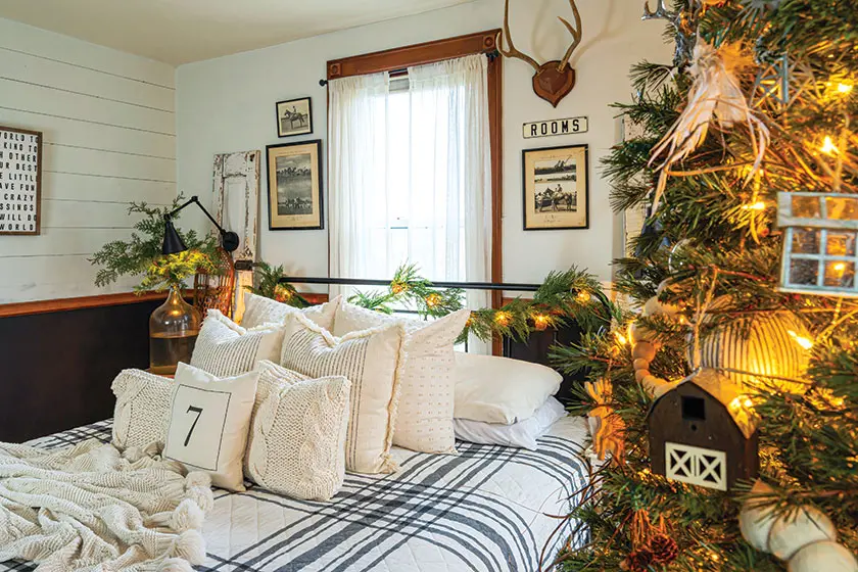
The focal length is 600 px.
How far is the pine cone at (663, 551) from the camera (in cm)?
82.6
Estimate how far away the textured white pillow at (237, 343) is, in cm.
226.0
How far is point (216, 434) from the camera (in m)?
1.854
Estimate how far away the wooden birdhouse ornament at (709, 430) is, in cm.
64.1
